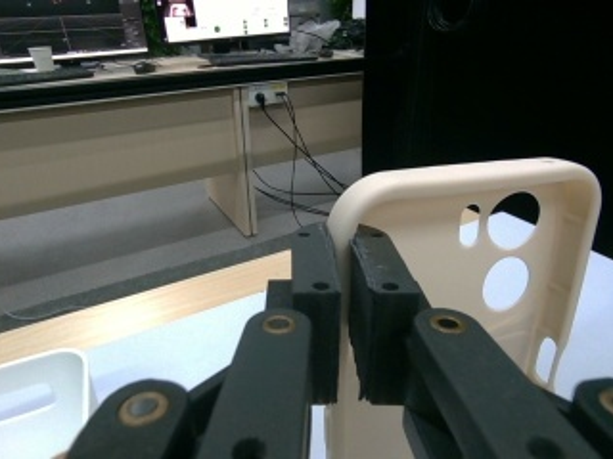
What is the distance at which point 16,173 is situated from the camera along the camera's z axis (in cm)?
140.9

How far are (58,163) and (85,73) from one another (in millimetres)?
331

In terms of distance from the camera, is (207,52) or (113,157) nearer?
(113,157)

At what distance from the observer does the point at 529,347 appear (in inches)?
7.94

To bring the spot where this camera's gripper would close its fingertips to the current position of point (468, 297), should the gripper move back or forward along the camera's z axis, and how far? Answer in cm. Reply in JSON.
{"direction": "forward", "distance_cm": 6.0}

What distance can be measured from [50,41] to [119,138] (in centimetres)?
50.2

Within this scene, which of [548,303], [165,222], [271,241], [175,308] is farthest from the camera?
[165,222]

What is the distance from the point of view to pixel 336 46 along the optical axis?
6.361ft

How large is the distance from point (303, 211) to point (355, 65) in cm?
94.1

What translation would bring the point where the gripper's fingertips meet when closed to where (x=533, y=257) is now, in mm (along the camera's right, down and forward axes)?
(91, 4, 68)

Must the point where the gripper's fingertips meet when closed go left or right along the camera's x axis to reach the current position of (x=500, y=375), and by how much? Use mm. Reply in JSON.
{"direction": "right", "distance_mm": 18}

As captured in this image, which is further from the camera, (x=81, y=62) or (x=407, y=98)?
(x=81, y=62)

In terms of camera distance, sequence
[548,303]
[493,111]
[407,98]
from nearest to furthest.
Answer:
[548,303] → [493,111] → [407,98]

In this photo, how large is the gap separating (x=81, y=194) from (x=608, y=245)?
5.549 feet

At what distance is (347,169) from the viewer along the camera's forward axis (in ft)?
7.61

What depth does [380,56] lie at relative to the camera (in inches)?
52.79

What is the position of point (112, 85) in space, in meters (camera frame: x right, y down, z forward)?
(-0.458, -0.341, 0.970)

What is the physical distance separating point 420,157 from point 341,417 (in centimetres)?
144.7

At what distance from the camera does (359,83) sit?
1.86 m

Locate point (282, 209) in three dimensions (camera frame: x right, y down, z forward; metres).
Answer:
(-0.124, -0.104, 2.155)

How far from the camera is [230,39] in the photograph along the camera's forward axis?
6.162 ft

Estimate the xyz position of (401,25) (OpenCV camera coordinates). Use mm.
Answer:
(300, -646, 1315)

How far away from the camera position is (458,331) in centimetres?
6.7

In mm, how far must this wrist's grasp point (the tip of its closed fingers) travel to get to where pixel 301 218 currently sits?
1944

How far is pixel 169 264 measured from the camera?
176.7 centimetres

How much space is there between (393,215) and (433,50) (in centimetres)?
137.4
